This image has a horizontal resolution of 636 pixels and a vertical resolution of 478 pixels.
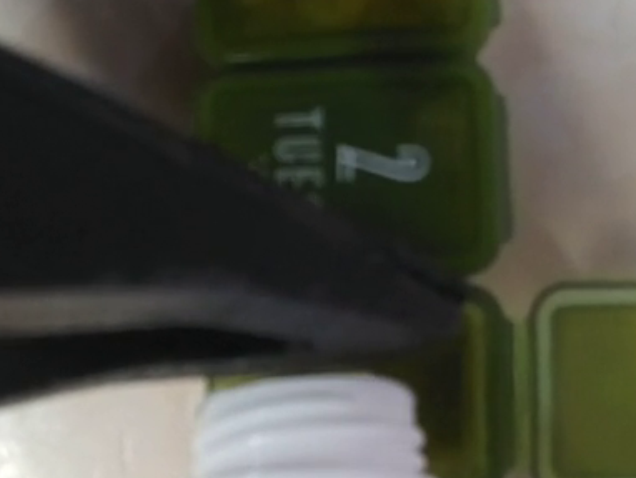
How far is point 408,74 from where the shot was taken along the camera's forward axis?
10.9 centimetres

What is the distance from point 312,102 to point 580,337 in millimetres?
46

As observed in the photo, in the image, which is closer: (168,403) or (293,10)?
(293,10)

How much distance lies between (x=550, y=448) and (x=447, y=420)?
1.4 cm

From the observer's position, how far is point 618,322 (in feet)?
0.35

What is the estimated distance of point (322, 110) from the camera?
110mm

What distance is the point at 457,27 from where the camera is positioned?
10.9cm

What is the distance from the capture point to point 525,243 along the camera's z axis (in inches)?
5.09

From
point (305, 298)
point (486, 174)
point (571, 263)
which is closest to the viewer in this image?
point (305, 298)

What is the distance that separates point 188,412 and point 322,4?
2.64 inches

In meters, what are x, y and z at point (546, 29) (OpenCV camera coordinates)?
(0.037, -0.034, 0.132)

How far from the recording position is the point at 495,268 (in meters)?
0.13

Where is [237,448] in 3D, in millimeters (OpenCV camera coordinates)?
(-8, 22, 88)

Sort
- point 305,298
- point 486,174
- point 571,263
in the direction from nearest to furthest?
1. point 305,298
2. point 486,174
3. point 571,263

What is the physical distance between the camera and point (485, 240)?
106 millimetres

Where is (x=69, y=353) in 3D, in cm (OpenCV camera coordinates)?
(-2.5, 1.2, 8.3)

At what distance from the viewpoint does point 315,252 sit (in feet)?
0.23

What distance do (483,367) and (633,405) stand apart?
21mm

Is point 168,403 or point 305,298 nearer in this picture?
point 305,298

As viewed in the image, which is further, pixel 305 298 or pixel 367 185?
pixel 367 185

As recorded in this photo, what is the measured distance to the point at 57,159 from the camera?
0.05 meters
